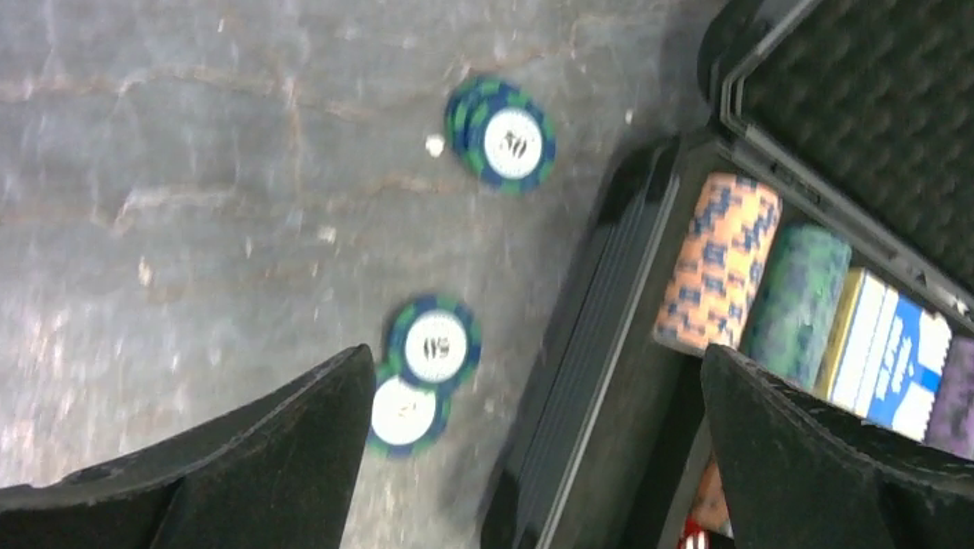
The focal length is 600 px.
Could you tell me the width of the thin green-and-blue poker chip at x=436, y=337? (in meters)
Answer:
I'd estimate 0.039 meters.
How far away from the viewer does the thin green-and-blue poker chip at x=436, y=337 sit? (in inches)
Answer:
The camera is 9.4 inches from the thin green-and-blue poker chip at x=436, y=337.
